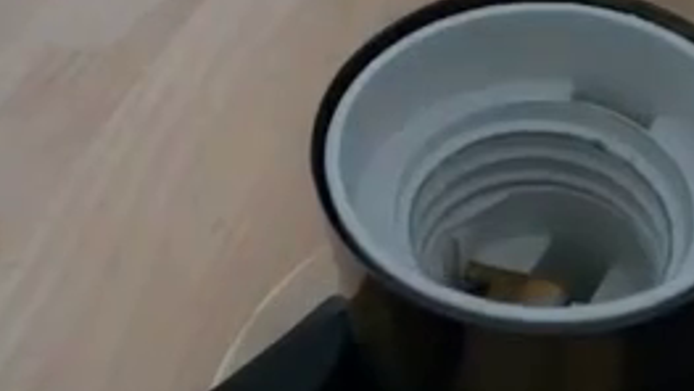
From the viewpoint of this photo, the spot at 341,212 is 8 centimeters away.
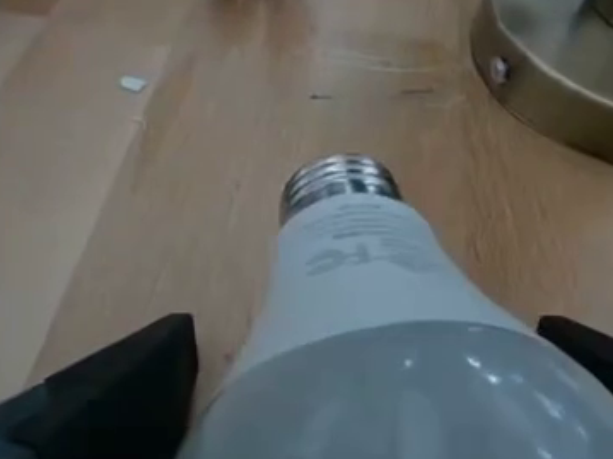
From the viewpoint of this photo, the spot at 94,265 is 12 centimeters away.
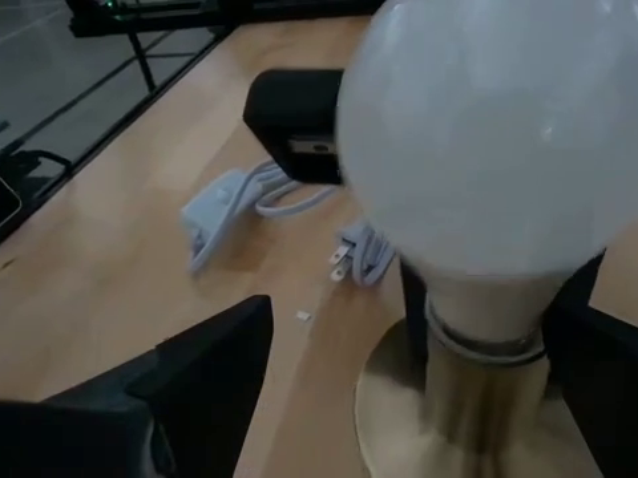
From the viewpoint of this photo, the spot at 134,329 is 24 centimeters away.
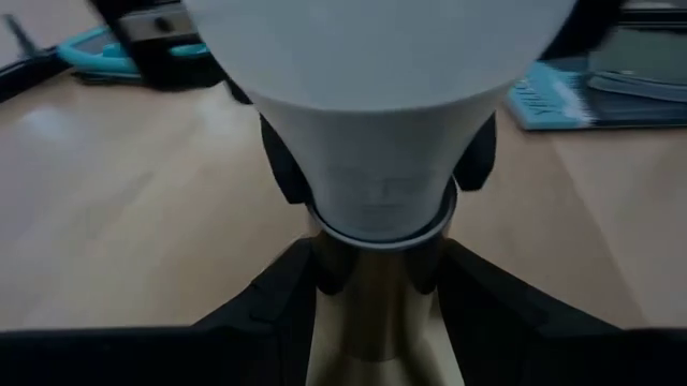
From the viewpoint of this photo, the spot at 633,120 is 24 centimeters away.
